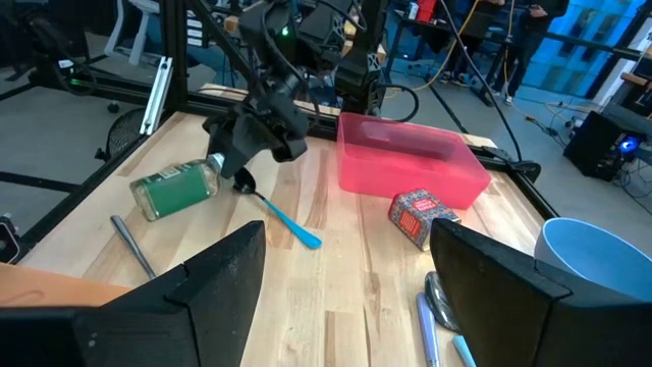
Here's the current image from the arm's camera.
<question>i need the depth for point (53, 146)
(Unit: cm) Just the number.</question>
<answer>178.8</answer>
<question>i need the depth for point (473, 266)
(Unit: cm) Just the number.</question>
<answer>8.9</answer>
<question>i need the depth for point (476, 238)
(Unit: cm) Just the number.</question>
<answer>9.2</answer>
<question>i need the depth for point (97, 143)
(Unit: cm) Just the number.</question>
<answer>188.7</answer>
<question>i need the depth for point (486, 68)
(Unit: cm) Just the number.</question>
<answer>401.9</answer>
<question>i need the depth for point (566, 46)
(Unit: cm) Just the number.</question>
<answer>433.7</answer>
